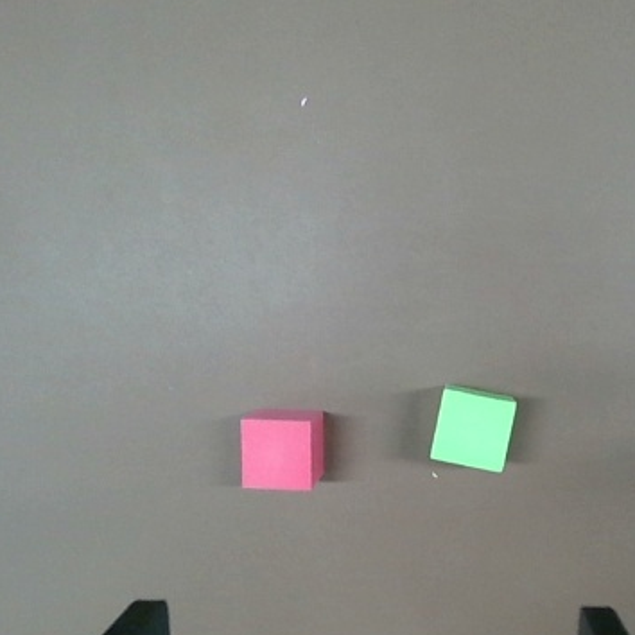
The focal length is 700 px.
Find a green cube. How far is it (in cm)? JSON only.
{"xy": [474, 422], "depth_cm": 56.7}
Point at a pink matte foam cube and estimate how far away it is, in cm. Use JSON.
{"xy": [282, 440], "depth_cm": 57.7}
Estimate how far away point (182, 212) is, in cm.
61.9
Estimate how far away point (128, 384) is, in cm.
63.9
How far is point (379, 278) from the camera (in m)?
0.62
